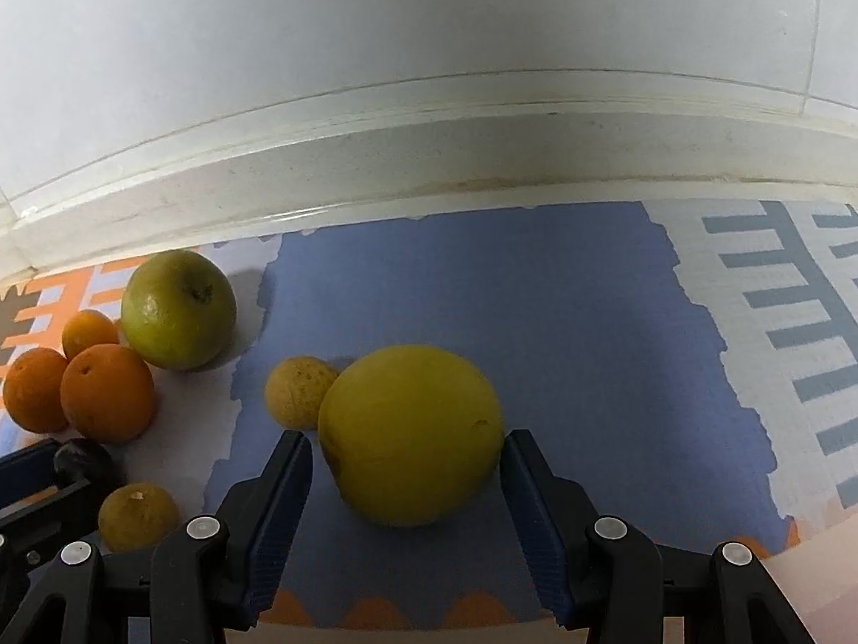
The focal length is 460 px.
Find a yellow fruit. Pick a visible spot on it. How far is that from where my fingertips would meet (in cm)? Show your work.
Where the fingertips would meet: at (409, 443), depth ≈ 12.9 cm
Yellow fruit: at (409, 431), depth ≈ 10.1 cm
Ahead = object depth - fingertip depth = 10.1 - 12.9 = -2.8 cm
Right of the fingertips ≈ 0.0 cm
Down from the fingertips ≈ -1.1 cm
Straight-line distance = sqrt(ahead^2 + right^2 + down^2) = sqrt((-2.8)^2 + 0.0^2 + (-1.1)^2) = 3.0 cm
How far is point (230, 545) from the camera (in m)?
0.07
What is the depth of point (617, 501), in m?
0.12
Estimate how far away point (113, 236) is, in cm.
25.9
